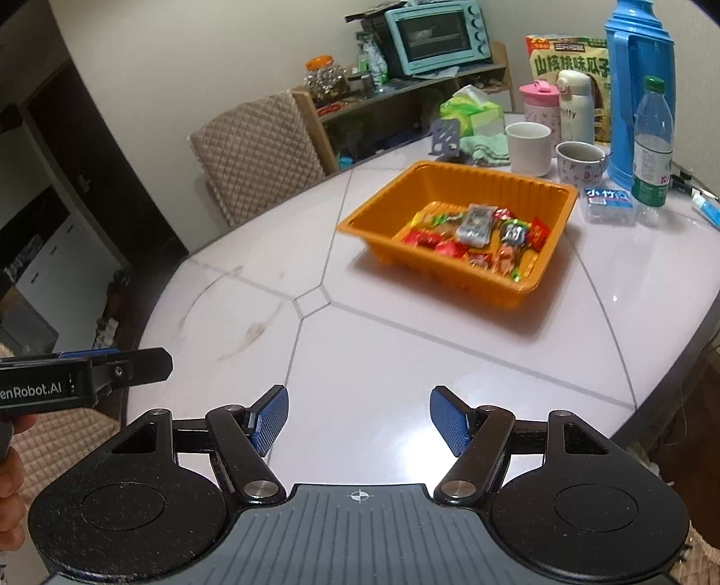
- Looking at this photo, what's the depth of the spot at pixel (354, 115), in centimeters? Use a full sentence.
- In camera coordinates, the spot at pixel (354, 115) has a depth of 138.6 centimeters.
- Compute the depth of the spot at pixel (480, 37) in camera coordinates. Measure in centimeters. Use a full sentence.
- The distance from the camera to the spot at pixel (480, 37) is 101.4 centimeters.
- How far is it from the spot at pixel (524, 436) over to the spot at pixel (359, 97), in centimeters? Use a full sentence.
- The real-world distance between the spot at pixel (524, 436) and the spot at pixel (359, 97) is approximately 128.7 centimeters.
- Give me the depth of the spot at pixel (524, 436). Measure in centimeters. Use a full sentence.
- The range from the camera to the spot at pixel (524, 436) is 7.9 centimeters.
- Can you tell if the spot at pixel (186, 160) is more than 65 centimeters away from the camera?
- yes
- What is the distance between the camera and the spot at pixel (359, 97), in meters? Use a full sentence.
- Seen from the camera, the spot at pixel (359, 97) lies at a depth of 1.067 meters.
